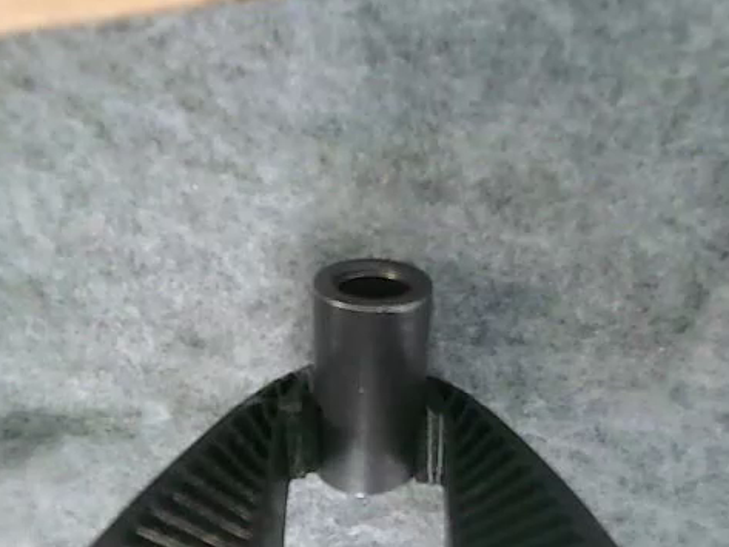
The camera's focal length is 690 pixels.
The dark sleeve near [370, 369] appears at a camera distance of 103 millimetres.
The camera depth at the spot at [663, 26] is 98 millimetres.
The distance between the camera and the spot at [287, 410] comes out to 109 millimetres.
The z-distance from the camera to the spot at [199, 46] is 107 millimetres.
